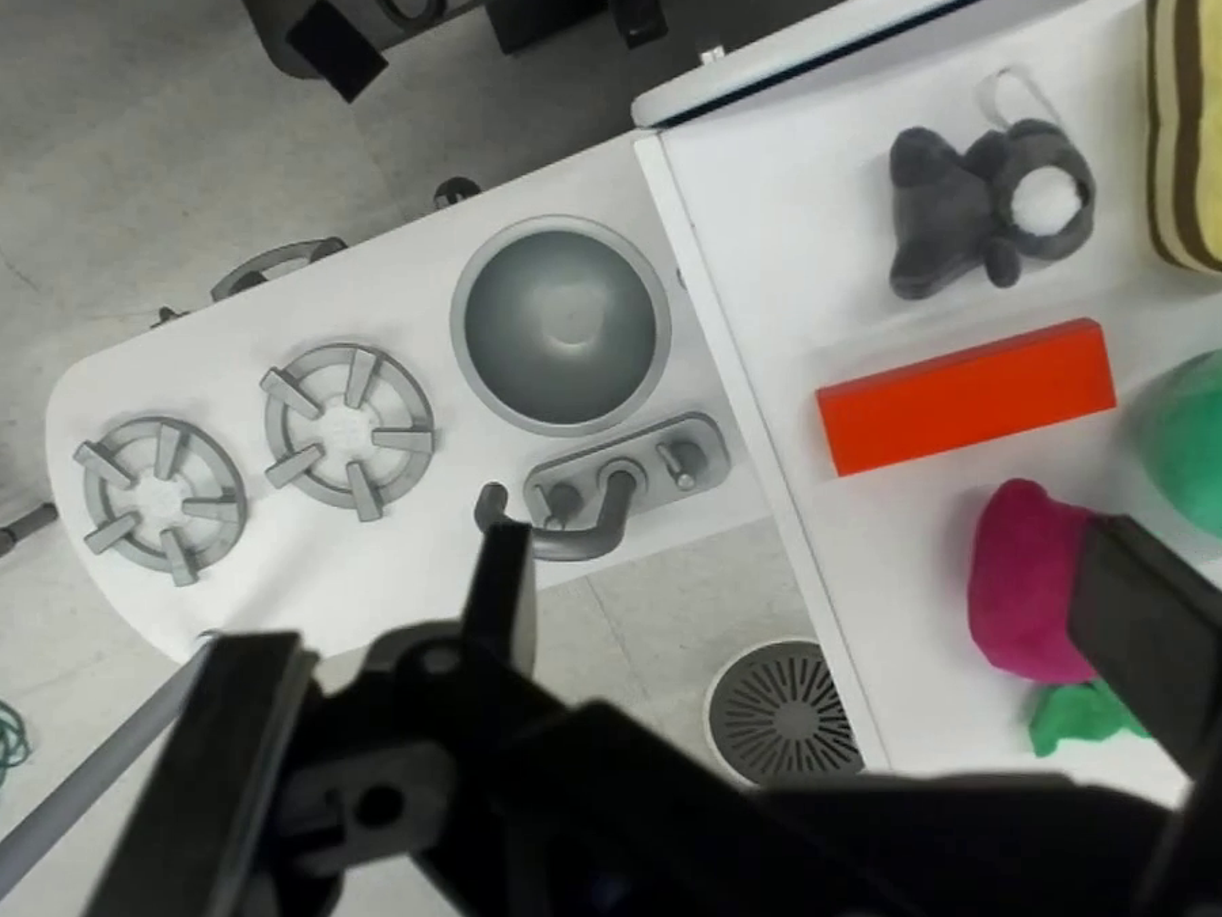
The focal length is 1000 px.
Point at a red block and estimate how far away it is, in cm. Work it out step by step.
Pixel: (968, 398)
Endpoints: (826, 436), (1108, 360)
Span in pixels = √((1108 - 826)² + (436 - 360)²) = 292 px
Actual span ≈ 9.1 cm
Distance from the camera = focal length · actual span / span in pixels = 1000 · 9.1 / 292 = 31.2 cm
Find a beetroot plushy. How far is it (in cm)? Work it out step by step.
Pixel: (1024, 584)
Endpoints: (1030, 481), (1032, 681)
Span in pixels = √((1032 - 1030)² + (681 - 481)²) = 200 px
Actual span ≈ 6.9 cm
Distance from the camera = focal length · actual span / span in pixels = 1000 · 6.9 / 200 = 34.5 cm
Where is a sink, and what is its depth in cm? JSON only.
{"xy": [561, 325], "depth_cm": 76.3}
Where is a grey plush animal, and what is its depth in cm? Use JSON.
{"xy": [942, 216], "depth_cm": 29.5}
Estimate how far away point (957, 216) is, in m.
0.294
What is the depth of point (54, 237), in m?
1.208
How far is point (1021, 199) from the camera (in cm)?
28.5
